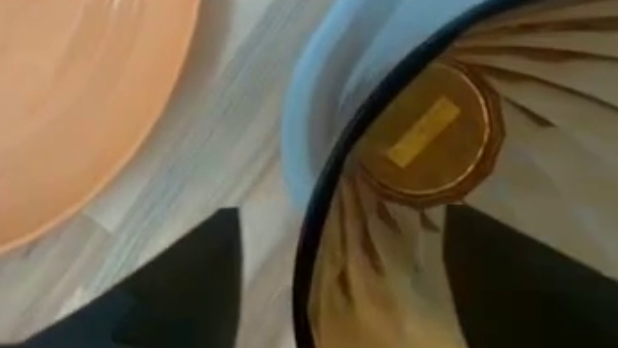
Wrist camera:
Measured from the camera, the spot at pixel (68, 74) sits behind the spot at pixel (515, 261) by 13 centimetres.
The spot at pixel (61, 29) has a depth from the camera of 21 centimetres.
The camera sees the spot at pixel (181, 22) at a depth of 21 centimetres.
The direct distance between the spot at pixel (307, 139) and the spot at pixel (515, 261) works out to 13 centimetres.
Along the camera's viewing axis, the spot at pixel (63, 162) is 22 centimetres out.
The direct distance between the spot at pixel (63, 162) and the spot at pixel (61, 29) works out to 5 centimetres.
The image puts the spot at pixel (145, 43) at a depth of 21 centimetres.
